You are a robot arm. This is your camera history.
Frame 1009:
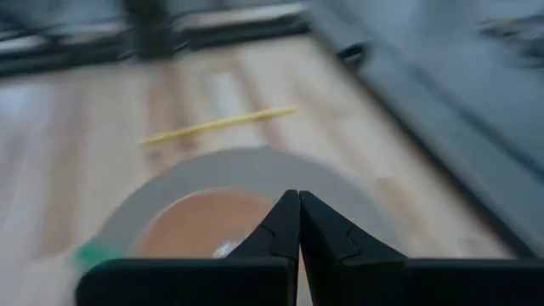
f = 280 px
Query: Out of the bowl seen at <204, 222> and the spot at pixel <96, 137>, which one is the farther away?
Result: the spot at pixel <96, 137>
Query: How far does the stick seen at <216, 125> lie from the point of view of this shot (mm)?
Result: 445 mm
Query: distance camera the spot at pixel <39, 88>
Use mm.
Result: 503 mm
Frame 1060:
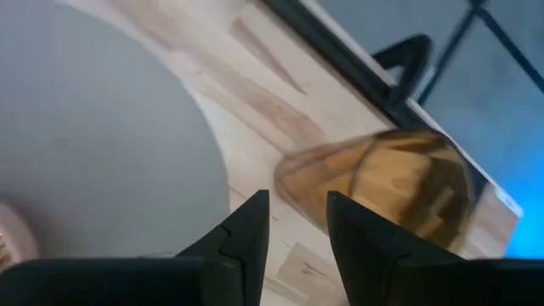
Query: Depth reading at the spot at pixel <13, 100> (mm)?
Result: 244 mm
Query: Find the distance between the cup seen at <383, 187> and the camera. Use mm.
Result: 293 mm
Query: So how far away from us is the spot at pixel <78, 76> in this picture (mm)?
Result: 253 mm
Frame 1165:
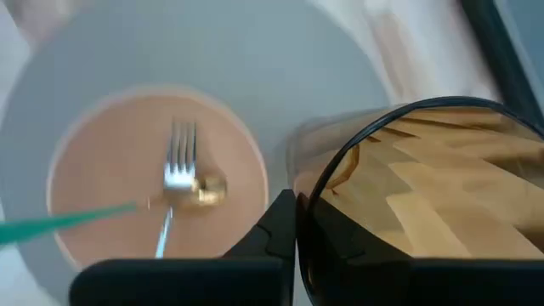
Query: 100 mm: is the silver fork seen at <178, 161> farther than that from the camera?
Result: yes
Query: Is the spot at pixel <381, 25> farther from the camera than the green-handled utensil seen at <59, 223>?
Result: yes
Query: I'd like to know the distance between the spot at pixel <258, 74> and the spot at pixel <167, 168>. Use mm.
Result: 123 mm
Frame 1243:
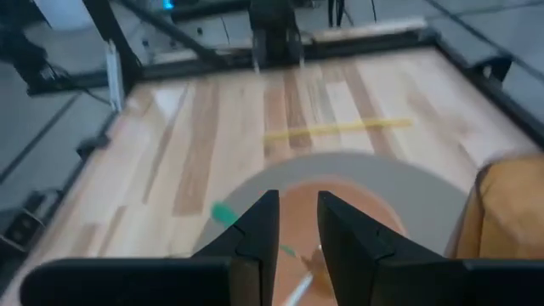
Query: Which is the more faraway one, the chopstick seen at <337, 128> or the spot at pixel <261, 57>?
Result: the spot at pixel <261, 57>
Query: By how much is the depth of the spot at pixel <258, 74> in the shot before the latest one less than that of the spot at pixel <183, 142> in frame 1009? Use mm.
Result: 153 mm
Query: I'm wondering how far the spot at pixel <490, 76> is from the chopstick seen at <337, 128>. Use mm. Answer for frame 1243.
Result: 314 mm
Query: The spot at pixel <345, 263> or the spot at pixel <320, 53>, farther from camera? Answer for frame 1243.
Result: the spot at pixel <320, 53>
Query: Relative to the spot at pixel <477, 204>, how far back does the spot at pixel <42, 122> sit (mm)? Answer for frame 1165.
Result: 118 mm
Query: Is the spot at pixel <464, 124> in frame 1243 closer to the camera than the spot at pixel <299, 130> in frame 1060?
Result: no
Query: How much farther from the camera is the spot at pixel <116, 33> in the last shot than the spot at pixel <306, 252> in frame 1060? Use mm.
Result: 279 mm
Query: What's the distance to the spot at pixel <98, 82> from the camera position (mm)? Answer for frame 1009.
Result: 519 mm
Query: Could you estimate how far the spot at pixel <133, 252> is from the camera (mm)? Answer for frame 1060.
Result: 258 mm
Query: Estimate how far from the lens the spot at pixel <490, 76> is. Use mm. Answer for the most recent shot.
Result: 506 mm
